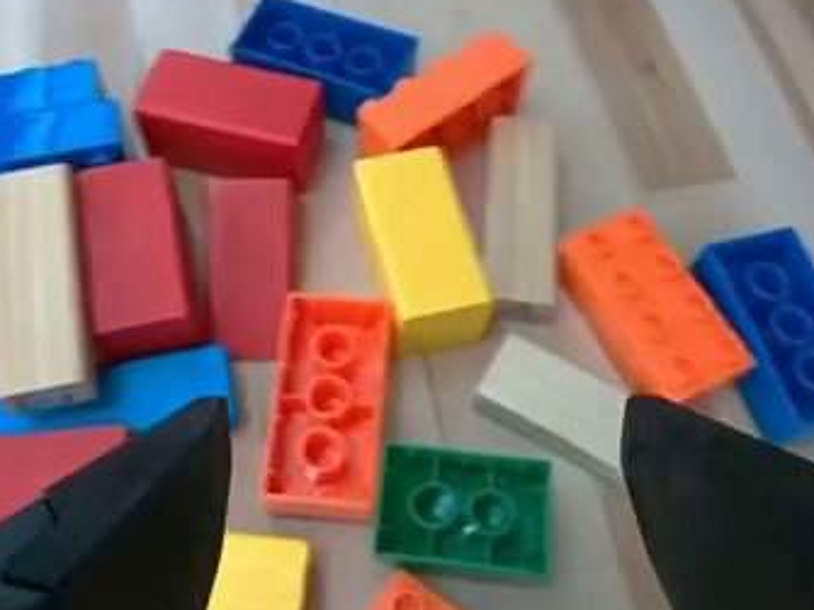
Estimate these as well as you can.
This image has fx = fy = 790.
To bring the blue brick at (x=147, y=387) into line with the stationary gripper, toward which side of the picture should it be moved?
A: right B: left

A

Look at the blue block at (x=812, y=390): is the small red block at (x=229, y=117) to its left or its right in the photo?
A: left B: right

A

Tell me: which way should the gripper move sideways to line up with the green block at (x=467, y=499), left or right?
A: right B: left

A

